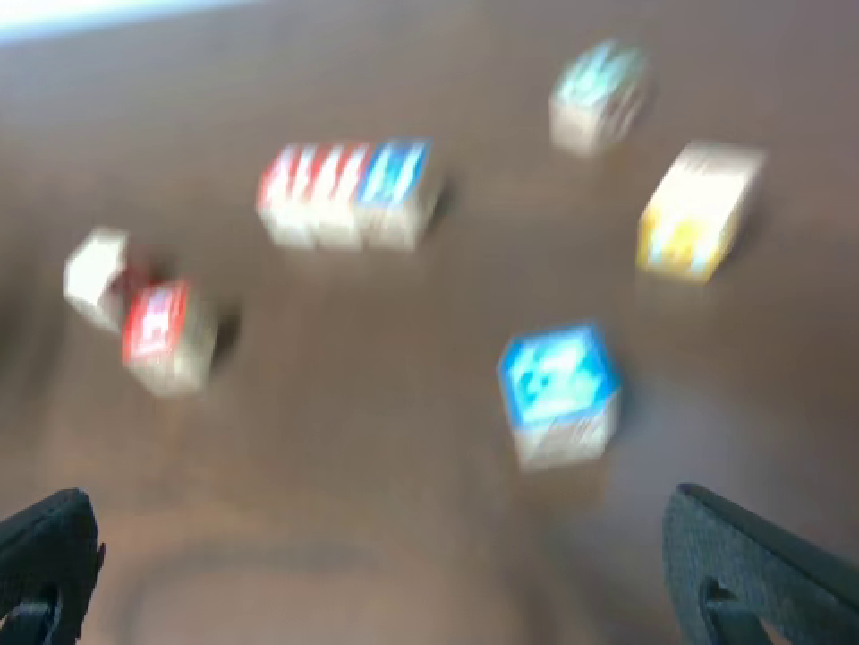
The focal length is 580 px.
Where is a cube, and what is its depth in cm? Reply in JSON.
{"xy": [600, 90], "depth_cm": 29.2}
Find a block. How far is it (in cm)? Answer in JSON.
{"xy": [561, 386], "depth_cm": 19.2}
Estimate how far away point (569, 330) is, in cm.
24.2
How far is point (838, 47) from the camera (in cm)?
31.0
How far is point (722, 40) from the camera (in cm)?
34.3
